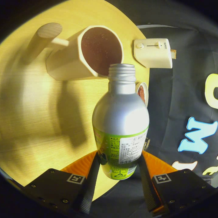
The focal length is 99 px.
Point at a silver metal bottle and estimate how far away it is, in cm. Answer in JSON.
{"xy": [120, 115], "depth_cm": 8.2}
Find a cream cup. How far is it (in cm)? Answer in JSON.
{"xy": [88, 54], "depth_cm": 17.2}
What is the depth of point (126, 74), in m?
0.081
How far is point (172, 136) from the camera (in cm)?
66.0
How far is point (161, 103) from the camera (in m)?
0.676
